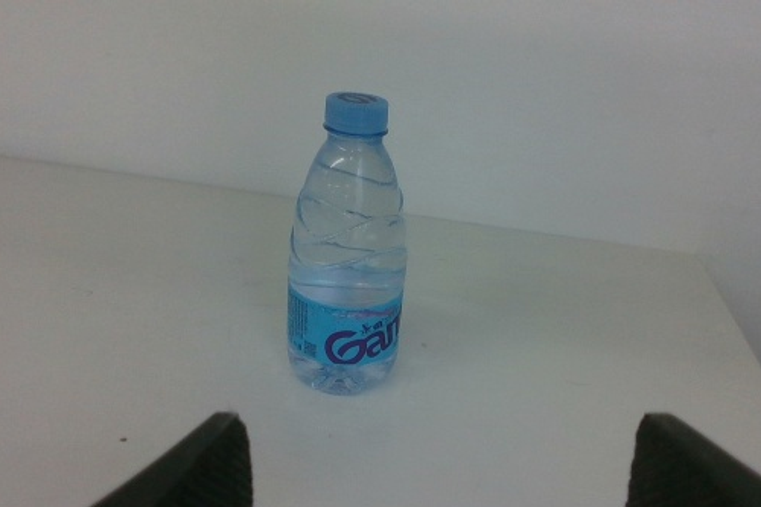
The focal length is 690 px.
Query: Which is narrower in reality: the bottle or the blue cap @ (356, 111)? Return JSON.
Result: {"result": "blue cap"}
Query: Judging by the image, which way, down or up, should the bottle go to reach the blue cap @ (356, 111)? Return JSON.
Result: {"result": "up"}
